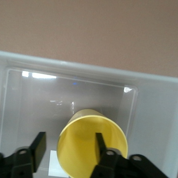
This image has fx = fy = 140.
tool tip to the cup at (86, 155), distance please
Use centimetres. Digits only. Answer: 5.1
